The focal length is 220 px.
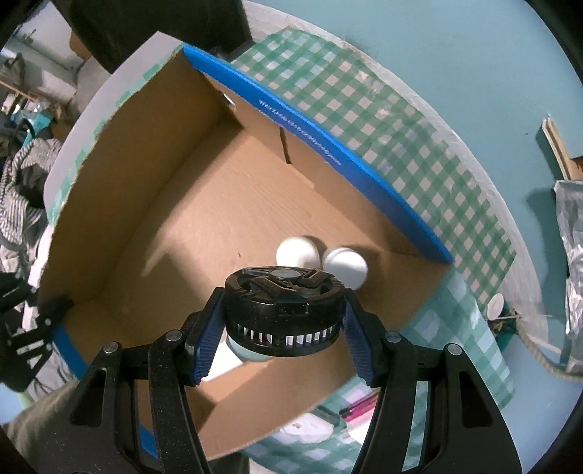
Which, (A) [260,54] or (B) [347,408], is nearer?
(B) [347,408]

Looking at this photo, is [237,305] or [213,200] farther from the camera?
[213,200]

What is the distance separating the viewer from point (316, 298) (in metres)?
0.09

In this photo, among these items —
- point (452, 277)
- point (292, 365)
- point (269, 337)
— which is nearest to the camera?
point (269, 337)

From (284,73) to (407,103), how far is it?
374 mm

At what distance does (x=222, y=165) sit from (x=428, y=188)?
0.54m

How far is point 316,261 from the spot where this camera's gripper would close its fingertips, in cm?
6.1

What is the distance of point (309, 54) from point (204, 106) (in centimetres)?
58.6

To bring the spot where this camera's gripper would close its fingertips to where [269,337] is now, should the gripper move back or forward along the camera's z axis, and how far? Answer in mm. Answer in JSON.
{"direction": "back", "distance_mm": 42}

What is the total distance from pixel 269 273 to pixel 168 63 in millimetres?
159

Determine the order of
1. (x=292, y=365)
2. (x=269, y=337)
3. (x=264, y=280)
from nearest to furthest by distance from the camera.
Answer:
(x=269, y=337) < (x=264, y=280) < (x=292, y=365)

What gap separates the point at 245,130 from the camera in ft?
0.69

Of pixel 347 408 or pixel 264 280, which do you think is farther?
pixel 347 408

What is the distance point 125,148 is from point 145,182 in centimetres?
5.5

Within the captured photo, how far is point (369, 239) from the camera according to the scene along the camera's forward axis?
0.661 feet

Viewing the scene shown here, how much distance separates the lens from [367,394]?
0.20 m

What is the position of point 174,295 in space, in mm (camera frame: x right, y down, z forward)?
(-116, 64, 218)

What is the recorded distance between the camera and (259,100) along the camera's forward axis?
113 mm

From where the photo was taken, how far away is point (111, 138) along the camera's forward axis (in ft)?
0.39

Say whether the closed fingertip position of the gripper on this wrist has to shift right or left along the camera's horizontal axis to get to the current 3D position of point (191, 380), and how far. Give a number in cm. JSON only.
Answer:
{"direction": "left", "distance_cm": 3.2}

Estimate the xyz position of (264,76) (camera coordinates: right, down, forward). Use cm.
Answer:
(-5.3, -47.8, 54.7)

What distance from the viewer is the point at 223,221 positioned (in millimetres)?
213

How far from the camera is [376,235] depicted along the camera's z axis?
176mm

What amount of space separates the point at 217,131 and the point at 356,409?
35.1 cm

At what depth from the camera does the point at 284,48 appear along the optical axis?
531mm

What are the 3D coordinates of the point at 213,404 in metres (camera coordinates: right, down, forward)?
(-0.087, 0.212, 0.216)

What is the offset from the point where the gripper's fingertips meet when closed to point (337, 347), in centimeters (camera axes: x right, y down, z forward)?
(3.6, 3.9, 0.7)
